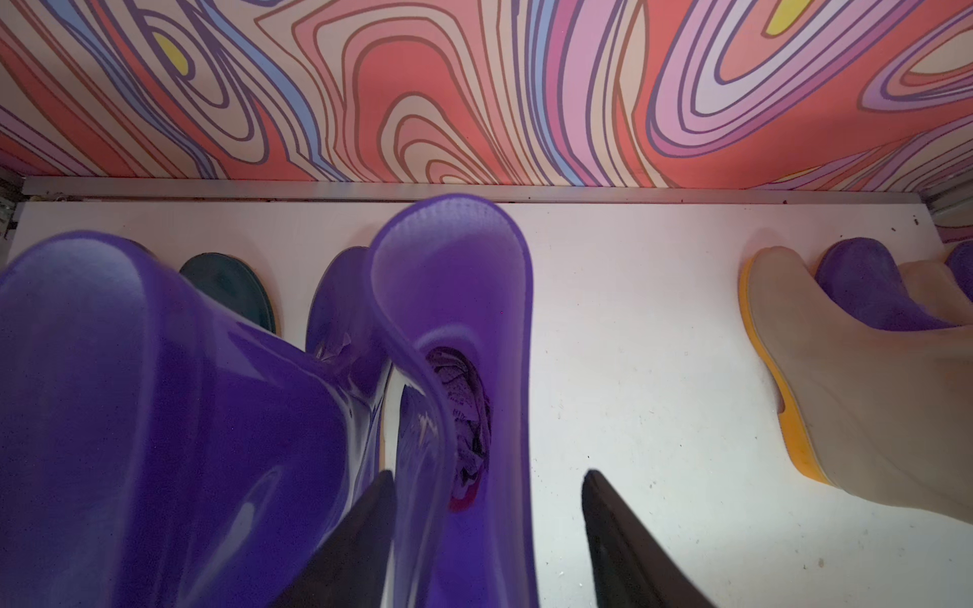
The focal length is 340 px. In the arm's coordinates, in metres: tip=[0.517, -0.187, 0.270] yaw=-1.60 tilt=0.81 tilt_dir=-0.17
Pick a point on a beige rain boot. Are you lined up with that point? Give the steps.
Beige rain boot: pixel (876, 416)
Spot straight below the gripper: (450, 442)
Gap right in the image ≈ 0.360 m
Gap up in the image ≈ 0.020 m
Image right, in the arm's axes = (cos(yaw), sin(yaw)) = (cos(-1.60), sin(-1.60)) = (-0.029, -1.000)
Image up, in the arm's axes = (-sin(yaw), cos(yaw)) = (1.000, -0.029)
Move = gap right × image right + gap up × image up = 0.360 × (-0.029, -1.000) + 0.020 × (1.000, -0.029) = (0.010, -0.361) m
Target = tip + move = (0.517, -0.187) + (0.010, -0.361) = (0.527, -0.548) m
Distance to move = √(0.010² + (-0.361)²) = 0.361 m
Lined up (within 0.02 m)? 0.361 ≥ 0.02, so no
